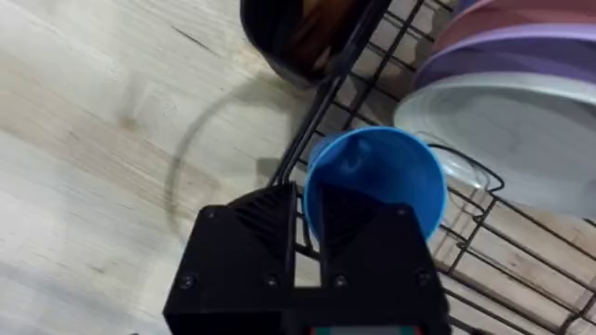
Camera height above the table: 29.3 cm.
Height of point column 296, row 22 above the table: 7.7 cm.
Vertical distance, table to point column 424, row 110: 5.4 cm.
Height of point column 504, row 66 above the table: 12.6 cm.
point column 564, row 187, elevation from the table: 6.6 cm.
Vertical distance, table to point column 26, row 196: 0.0 cm.
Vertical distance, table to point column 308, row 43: 8.1 cm.
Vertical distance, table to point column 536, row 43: 13.7 cm.
